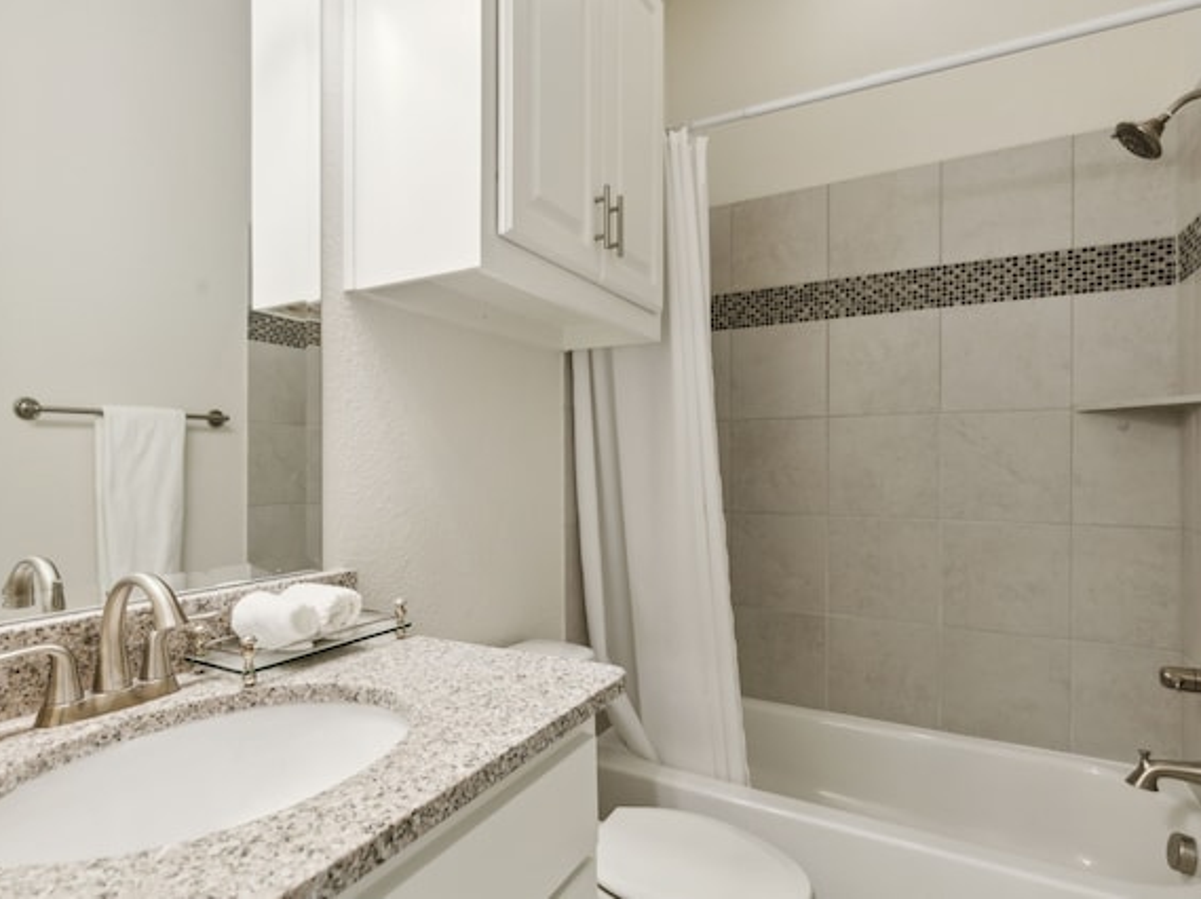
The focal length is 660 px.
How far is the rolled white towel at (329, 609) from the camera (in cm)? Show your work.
Opposite edges: (282, 595), (361, 595)
Physical span ≈ 10.8 cm
Apparent span = 361 - 282 = 79 px
Distance = focal length * physical span / apparent span = 660 * 10.8 / 79 = 90.2 cm
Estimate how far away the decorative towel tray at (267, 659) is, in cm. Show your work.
Opposite edges: (193, 664), (410, 622)
Physical span ≈ 29.5 cm
Apparent span = sqrt((410 - 193)^2 + (664 - 622)^2) = 221 px
Distance = focal length * physical span / apparent span = 660 * 29.5 / 221 = 88.1 cm
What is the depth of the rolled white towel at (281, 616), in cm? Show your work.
Opposite edges: (229, 616), (320, 627)
Physical span ≈ 11.6 cm
Apparent span = sqrt((320 - 229)^2 + (627 - 616)^2) = 92 px
Distance = focal length * physical span / apparent span = 660 * 11.6 / 92 = 83.2 cm
